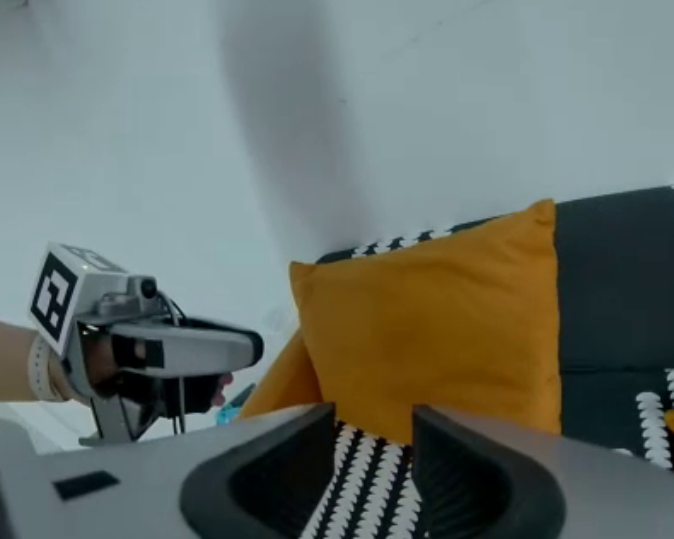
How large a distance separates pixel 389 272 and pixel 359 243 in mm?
253

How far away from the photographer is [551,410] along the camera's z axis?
0.252 meters

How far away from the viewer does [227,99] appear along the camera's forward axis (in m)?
0.513

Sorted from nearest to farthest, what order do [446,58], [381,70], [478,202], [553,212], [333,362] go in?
[553,212] < [446,58] < [381,70] < [478,202] < [333,362]

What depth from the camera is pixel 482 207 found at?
1.262ft

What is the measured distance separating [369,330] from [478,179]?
298 mm

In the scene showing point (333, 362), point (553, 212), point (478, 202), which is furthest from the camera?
point (333, 362)

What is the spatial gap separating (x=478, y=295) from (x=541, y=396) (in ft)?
0.568

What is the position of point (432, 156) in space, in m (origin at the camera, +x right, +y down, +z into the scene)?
(0.151, -0.186, 0.379)

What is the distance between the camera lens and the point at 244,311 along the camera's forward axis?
45.04 inches

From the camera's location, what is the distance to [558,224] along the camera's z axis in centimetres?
28.3

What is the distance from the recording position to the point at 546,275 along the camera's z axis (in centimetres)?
24.1

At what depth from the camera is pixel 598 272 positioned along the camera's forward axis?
0.823ft

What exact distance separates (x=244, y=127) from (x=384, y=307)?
0.506 meters

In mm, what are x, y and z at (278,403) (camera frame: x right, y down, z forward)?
(-138, 302, 550)

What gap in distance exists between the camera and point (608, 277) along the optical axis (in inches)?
9.52

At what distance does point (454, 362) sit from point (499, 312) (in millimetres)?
91

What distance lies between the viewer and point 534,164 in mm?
292

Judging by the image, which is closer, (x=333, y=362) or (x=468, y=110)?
(x=468, y=110)

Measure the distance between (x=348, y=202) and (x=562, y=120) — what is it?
410 millimetres

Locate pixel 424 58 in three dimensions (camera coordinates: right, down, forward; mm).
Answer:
(111, -295, 286)

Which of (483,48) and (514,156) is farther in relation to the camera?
(514,156)

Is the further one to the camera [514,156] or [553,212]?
[514,156]
